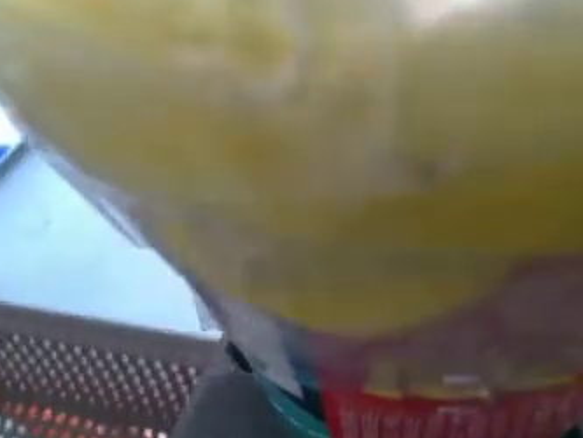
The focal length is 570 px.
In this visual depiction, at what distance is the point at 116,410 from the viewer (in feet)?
1.196

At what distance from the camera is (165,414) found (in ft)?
1.167

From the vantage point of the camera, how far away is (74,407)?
1.232 ft

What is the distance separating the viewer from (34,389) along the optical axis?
1.239 ft

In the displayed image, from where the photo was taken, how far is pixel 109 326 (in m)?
0.332

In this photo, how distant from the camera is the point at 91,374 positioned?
1.155ft

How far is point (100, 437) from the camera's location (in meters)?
0.368
